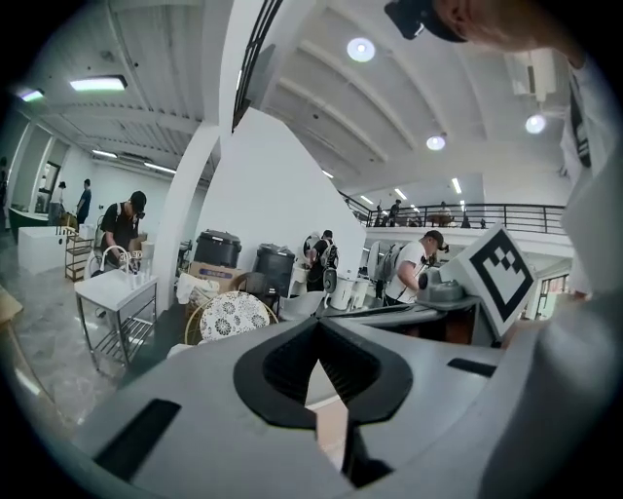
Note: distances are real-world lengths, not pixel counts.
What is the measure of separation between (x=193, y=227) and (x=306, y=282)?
3828 mm

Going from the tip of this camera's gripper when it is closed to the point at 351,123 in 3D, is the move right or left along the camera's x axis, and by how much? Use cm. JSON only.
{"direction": "right", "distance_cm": 139.2}

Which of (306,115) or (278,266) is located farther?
(306,115)

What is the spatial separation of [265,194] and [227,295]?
218.4 cm

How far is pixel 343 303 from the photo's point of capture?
3052 millimetres

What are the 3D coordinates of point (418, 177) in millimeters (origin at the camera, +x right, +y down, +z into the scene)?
(4056, -2728, 4707)

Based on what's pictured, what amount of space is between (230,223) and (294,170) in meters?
1.634

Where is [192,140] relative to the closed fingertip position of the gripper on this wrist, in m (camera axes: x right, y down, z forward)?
(-1.379, -1.266, 1.047)

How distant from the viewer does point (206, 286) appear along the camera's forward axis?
973mm

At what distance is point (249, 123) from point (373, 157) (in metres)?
5.484

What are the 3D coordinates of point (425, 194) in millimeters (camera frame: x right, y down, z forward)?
(5675, -2711, 6161)

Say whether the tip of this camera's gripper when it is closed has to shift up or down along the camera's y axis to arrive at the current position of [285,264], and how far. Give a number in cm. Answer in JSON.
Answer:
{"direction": "down", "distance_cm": 18.6}

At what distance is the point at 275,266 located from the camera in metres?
1.991

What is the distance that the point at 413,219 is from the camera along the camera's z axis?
4975 millimetres

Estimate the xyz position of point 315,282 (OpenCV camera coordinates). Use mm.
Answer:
(37, 566, 2392)

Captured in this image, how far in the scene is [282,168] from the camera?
8.676 feet

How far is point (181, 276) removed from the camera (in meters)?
0.802

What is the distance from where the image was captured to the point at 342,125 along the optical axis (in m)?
4.470

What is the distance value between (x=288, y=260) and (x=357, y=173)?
6.946 meters

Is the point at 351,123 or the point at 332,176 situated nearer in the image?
the point at 351,123

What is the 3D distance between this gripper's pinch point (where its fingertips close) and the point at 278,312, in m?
1.366

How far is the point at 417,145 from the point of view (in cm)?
434.2

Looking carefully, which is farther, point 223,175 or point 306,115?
point 306,115

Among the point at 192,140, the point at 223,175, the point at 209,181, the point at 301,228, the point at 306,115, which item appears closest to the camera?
the point at 192,140

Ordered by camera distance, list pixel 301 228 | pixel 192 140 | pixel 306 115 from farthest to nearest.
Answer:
pixel 306 115, pixel 301 228, pixel 192 140

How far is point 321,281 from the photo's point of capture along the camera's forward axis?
2.379m

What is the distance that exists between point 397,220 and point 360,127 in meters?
3.939
